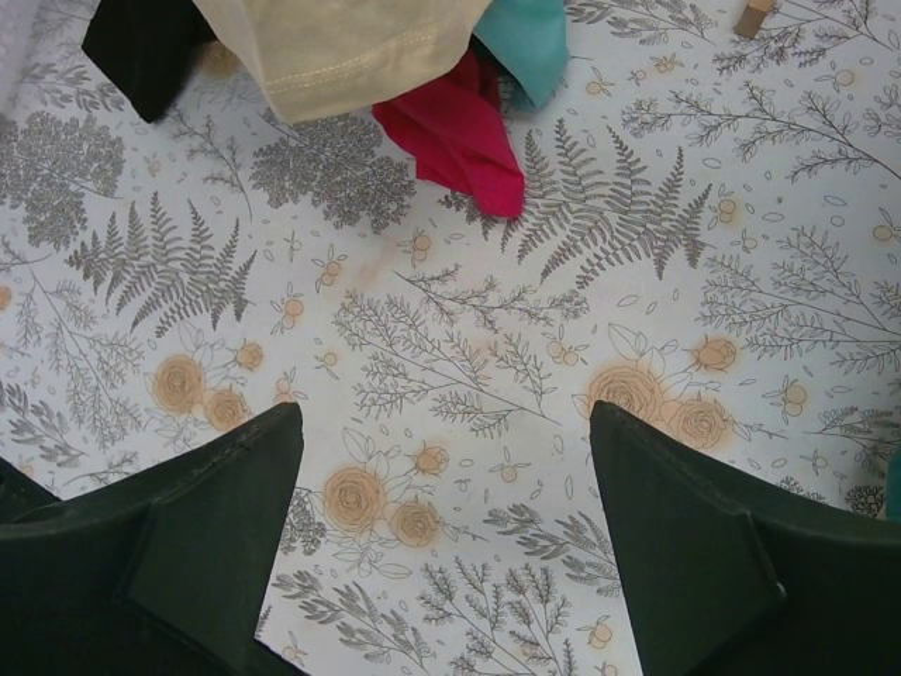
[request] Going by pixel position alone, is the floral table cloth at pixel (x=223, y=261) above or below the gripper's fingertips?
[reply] above
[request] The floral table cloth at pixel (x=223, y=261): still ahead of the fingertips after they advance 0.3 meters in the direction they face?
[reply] no
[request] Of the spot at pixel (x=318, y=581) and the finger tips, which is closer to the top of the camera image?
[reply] the finger tips
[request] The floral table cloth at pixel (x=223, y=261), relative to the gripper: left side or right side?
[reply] left
